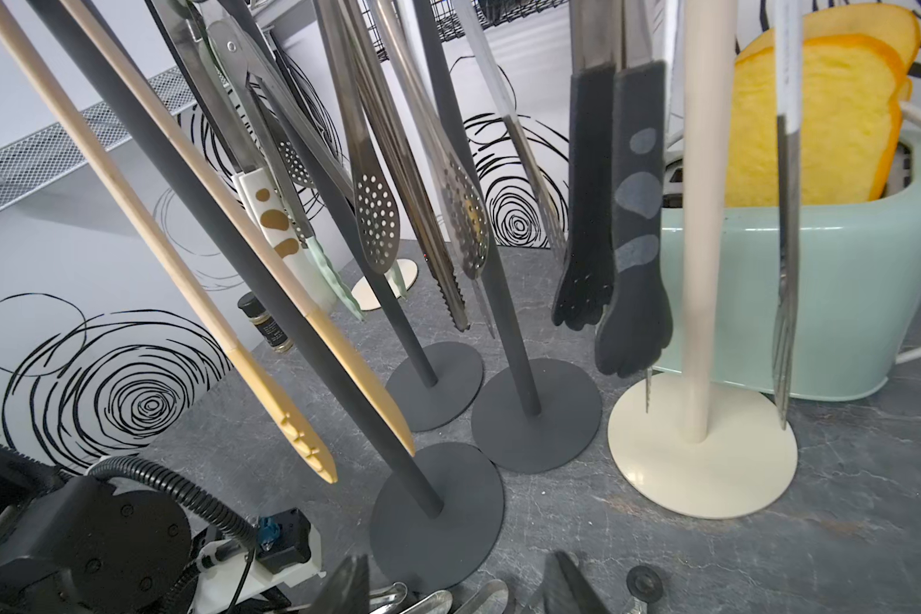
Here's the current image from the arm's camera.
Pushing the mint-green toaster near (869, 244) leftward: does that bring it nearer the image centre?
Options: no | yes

yes

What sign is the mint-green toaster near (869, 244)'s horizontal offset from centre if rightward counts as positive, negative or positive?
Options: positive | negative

positive

